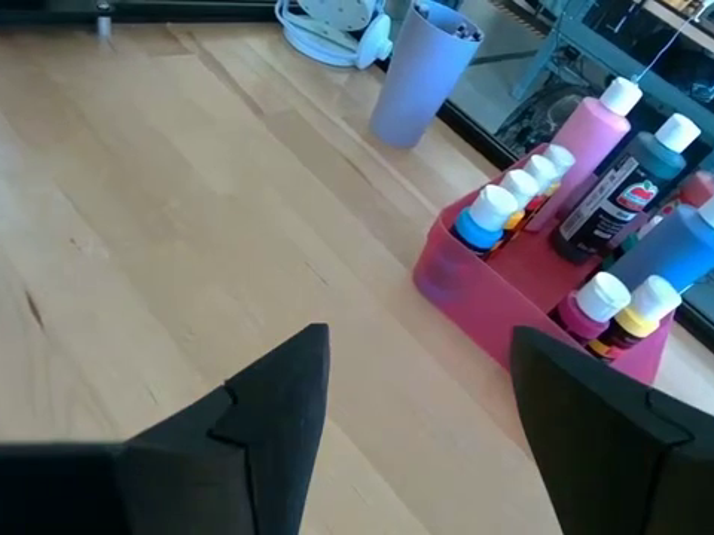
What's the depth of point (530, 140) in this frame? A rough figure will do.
Judging by eye, point (530, 140) is 196 centimetres from the camera.
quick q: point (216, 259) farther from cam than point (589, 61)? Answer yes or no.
no
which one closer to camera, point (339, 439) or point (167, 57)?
In this photo, of point (339, 439) and point (167, 57), the one closer to the camera is point (339, 439).
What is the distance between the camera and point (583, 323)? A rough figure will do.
The z-distance from the camera to point (583, 323) is 32 centimetres.
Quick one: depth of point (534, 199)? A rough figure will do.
The camera's distance to point (534, 199) comes out to 40 centimetres.
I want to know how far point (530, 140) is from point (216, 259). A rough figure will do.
A straight line from point (530, 140) to point (216, 259) would be 189 centimetres long.
